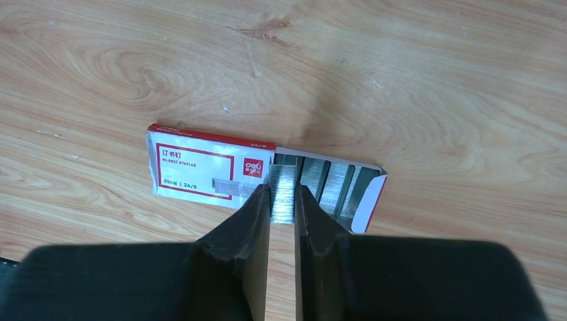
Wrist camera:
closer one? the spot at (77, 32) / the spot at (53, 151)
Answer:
The spot at (77, 32)
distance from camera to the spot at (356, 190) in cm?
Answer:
About 15.5 cm
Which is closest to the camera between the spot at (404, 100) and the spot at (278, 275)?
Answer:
The spot at (404, 100)
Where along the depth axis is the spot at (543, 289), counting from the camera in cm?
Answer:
About 17.3 cm
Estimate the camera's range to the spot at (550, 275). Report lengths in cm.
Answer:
About 16.8 cm
